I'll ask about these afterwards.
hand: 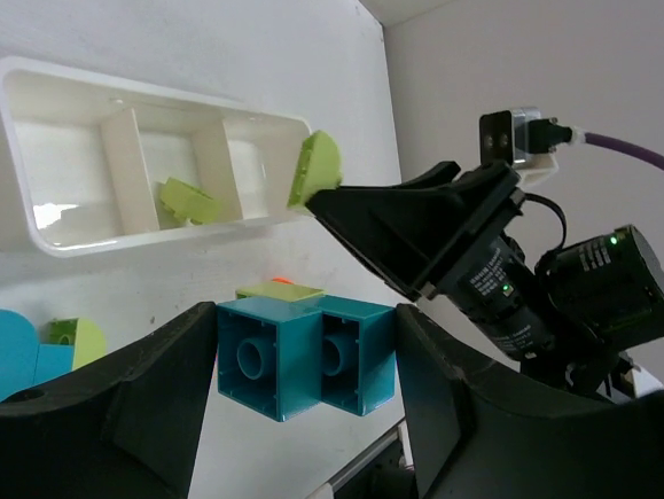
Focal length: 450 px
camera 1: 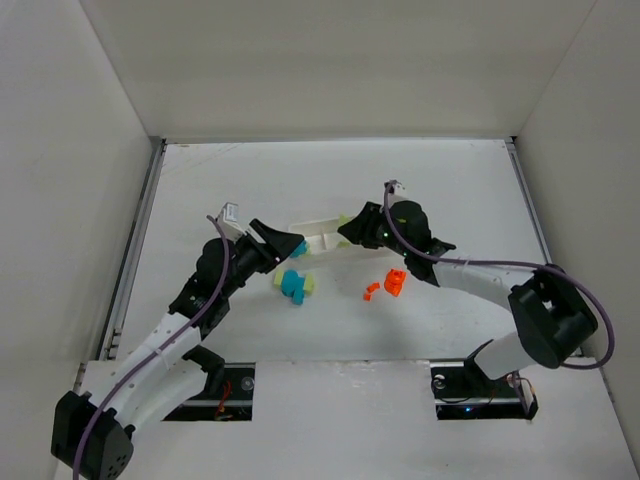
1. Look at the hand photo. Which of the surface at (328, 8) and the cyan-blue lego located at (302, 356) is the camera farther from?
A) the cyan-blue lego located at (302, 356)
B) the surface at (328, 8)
B)
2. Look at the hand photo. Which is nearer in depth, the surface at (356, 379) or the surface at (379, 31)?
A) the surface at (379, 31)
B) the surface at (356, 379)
B)
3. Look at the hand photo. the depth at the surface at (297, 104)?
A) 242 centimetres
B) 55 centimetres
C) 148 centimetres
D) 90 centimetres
B)
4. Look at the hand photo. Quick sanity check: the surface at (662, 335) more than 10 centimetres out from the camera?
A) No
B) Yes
B)
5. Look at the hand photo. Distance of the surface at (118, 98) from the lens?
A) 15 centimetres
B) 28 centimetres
B)
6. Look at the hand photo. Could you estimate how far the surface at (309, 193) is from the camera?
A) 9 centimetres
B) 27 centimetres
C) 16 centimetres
B)
